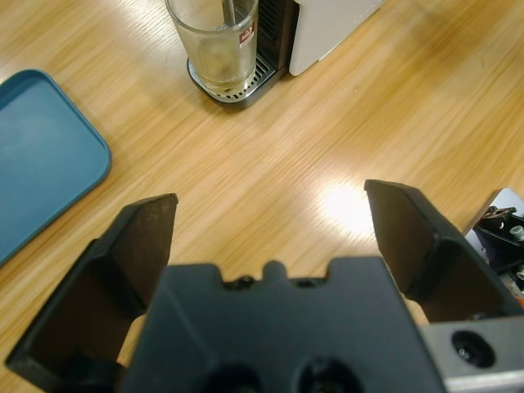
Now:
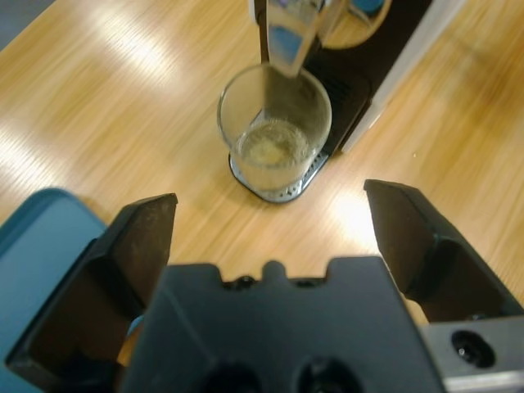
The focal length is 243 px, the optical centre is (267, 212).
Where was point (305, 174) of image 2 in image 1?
[253, 81]
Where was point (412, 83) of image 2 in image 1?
[364, 29]
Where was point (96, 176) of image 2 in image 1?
[72, 67]
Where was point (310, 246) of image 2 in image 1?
[252, 150]
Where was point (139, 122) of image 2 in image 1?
[117, 26]
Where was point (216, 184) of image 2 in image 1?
[177, 87]
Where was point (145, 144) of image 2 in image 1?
[119, 45]
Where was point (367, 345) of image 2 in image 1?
on the gripper
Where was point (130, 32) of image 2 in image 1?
out of view
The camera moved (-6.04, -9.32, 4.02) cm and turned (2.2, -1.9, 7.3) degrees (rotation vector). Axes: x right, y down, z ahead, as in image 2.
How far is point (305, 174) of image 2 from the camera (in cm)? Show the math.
Same point in image 1: (253, 81)
Lens distortion: small
Corrected for the turn = (253, 81) rotated by (-2.2, 1.9, -7.3) degrees = (246, 95)
Shift in y = 95 - 174 = -79 px
Pixels from centre = 95 - 212 = -117 px
Depth = (focal length * move down - pixels from centre * move ahead) / shift = (243 * (-9.32) - (-117) * 4.02) / (-79) = (-2264.76 - (-470.34)) / (-79) = -1794.42 / (-79) = 22.7 cm
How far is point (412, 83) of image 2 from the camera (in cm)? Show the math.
Same point in image 1: (364, 29)
Lens distortion: small
Corrected for the turn = (364, 29) rotated by (-2.2, 1.9, -7.3) degrees = (347, 30)
Shift in x = 347 - 412 = -65 px
Pixels from centre = 347 - 267 = 80 px
Depth = (focal length * move right - pixels from centre * move ahead) / shift = (243 * (-6.04) - 80 * 4.02) / (-65) = (-1467.72 - 321.6) / (-65) = -1789.32 / (-65) = 27.5 cm
